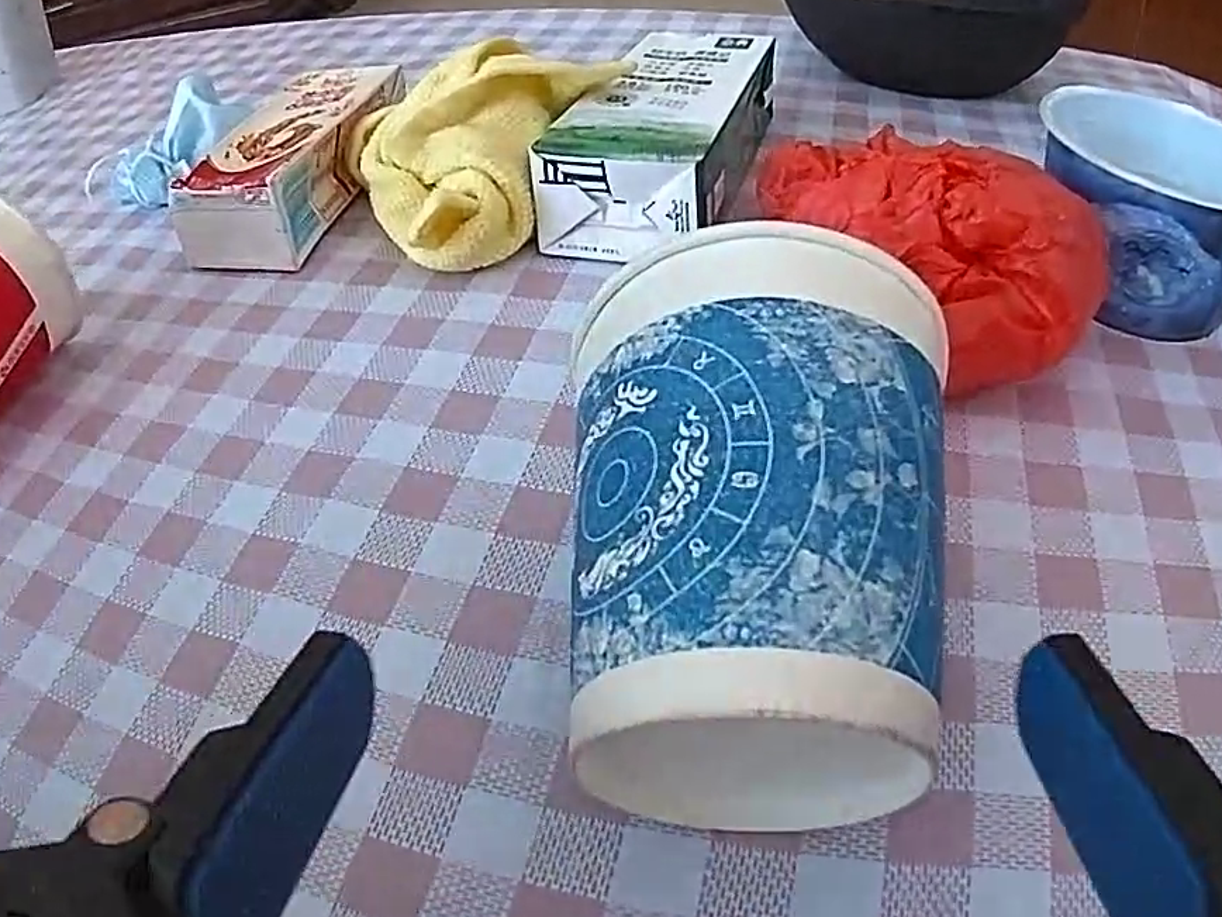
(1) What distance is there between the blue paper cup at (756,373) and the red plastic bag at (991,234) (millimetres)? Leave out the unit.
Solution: 97
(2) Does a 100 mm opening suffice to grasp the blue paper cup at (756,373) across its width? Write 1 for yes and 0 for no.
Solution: 1
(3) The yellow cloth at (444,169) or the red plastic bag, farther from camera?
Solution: yellow cloth
